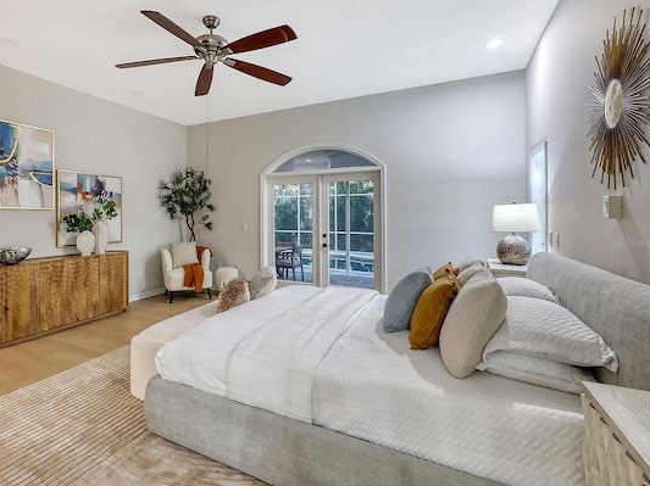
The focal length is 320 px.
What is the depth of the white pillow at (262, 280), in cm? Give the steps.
Edge pixels: (273, 266), (250, 298)
True size: about 33.8 cm
Size in pixels = sqrt((273 - 250)^2 + (298 - 266)^2) = 39 px
Distance from the camera = focal length * true size / size in pixels = 320 * 33.8 / 39 = 277.3 cm
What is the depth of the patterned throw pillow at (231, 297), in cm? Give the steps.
Edge pixels: (217, 300), (249, 287)
True size: about 26.8 cm
Size in pixels = sqrt((249 - 217)^2 + (300 - 287)^2) = 35 px
Distance from the camera = focal length * true size / size in pixels = 320 * 26.8 / 35 = 245.0 cm
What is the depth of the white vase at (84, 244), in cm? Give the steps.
Edge pixels: (85, 230), (85, 256)
True size: about 33.1 cm
Size in pixels = 256 - 230 = 26 px
Distance from the camera = focal length * true size / size in pixels = 320 * 33.1 / 26 = 407.4 cm
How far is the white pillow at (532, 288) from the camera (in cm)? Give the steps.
Edge pixels: (497, 278), (559, 302)
True size: about 40.7 cm
Size in pixels = sqrt((559 - 497)^2 + (302 - 278)^2) = 66 px
Distance from the camera = focal length * true size / size in pixels = 320 * 40.7 / 66 = 197.3 cm
